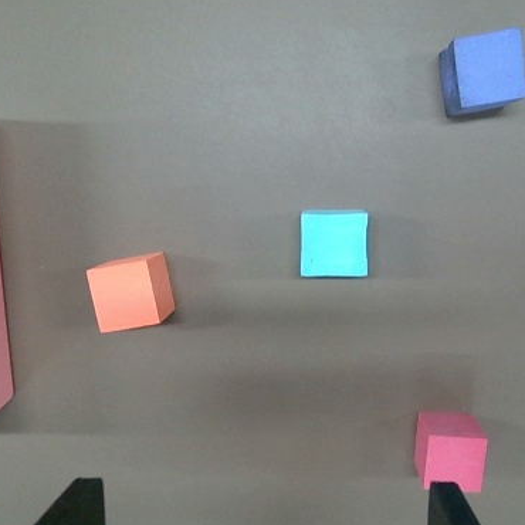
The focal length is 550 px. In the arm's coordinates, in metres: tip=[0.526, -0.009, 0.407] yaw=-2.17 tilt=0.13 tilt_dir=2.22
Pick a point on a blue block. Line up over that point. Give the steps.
Blue block: pixel (332, 247)
Spot straight below the gripper: (308, 273)
Offset right in the picture ≈ 0.022 m
Offset up in the picture ≈ 0.024 m
Picture right, in the arm's axes = (cos(yaw), sin(yaw)) = (cos(-2.17), sin(-2.17)) = (-0.564, -0.826)
Picture up, in the arm's axes = (-sin(yaw), cos(yaw)) = (0.826, -0.564)
Move = offset right × picture right + offset up × picture up = 0.022 × (-0.564, -0.826) + 0.024 × (0.826, -0.564) = (0.007, -0.032) m
New position = tip + move = (0.526, -0.009) + (0.007, -0.032) = (0.533, -0.041) m
Distance to move = √(0.007² + (-0.032)²) = 0.033 m
Already lined up (within 0.02 m)? 0.033 ≥ 0.02, so no
